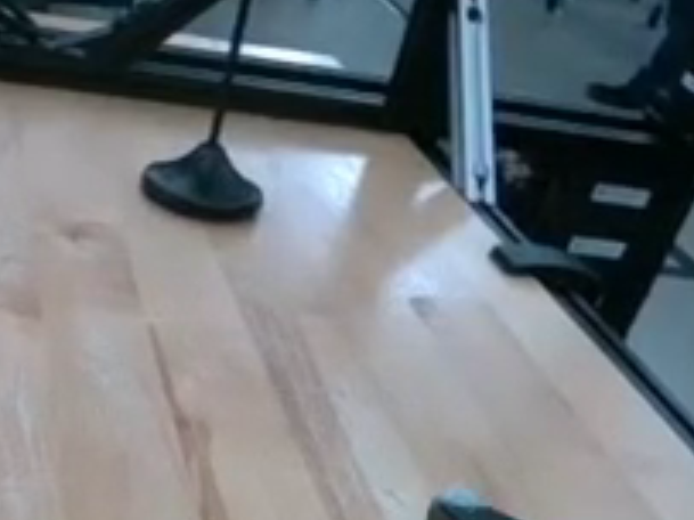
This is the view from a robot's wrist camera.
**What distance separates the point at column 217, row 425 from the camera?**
16.9 in

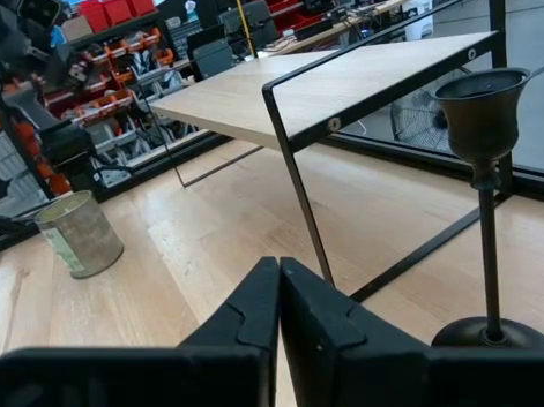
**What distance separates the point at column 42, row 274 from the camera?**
19.7 in

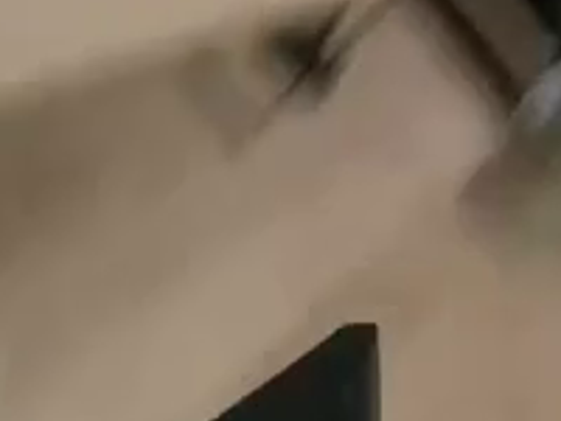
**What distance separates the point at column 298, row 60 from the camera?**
22.8 in

